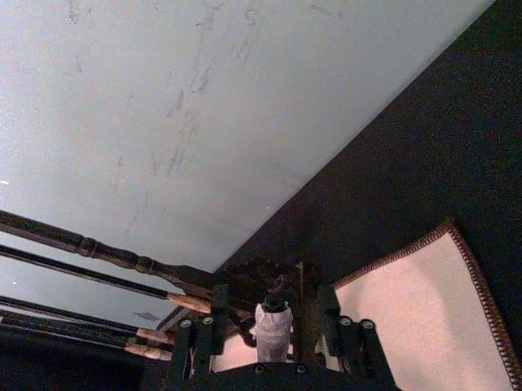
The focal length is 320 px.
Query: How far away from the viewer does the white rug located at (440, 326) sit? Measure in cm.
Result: 19
